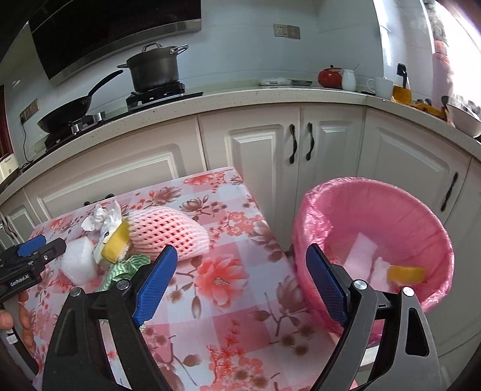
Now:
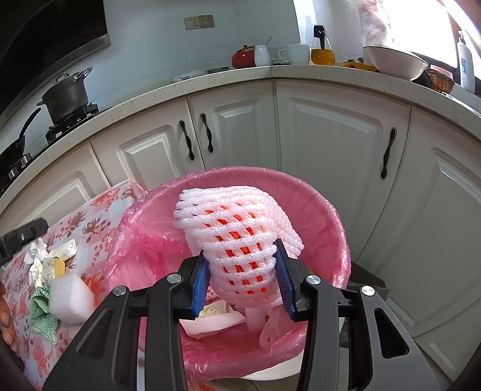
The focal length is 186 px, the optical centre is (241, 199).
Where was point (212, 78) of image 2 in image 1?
[322, 93]
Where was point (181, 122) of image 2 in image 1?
[292, 125]
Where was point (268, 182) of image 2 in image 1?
[398, 198]
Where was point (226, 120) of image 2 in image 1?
[326, 134]
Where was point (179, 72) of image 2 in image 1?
[266, 75]
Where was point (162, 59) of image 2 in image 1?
[250, 58]
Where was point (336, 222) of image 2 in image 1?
[442, 229]
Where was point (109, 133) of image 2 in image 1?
[222, 116]
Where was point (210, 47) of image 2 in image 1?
[295, 58]
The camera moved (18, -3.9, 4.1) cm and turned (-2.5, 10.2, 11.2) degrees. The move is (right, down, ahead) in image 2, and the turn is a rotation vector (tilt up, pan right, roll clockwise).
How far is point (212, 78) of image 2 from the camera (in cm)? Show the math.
Match in image 1: (322, 93)
Lens distortion: too large to triangulate
Depth ≈ 41.8 cm
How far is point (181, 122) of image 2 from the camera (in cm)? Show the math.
Match in image 1: (292, 125)
Lens distortion: too large to triangulate
Depth ≈ 47.0 cm
